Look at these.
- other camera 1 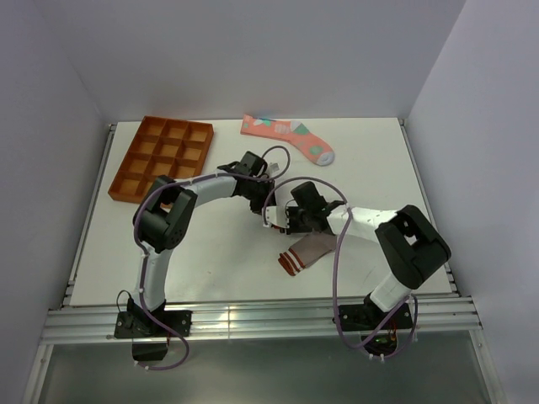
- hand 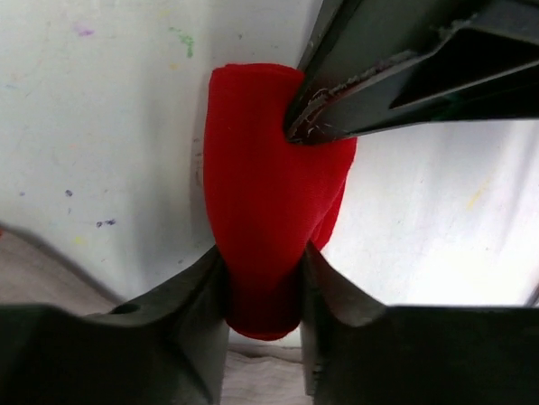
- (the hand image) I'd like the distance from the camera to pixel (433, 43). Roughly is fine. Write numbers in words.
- five centimetres
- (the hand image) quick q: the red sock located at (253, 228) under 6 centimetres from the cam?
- no
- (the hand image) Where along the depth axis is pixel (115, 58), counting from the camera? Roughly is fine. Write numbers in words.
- eleven centimetres
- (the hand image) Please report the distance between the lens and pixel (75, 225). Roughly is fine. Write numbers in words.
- twelve centimetres
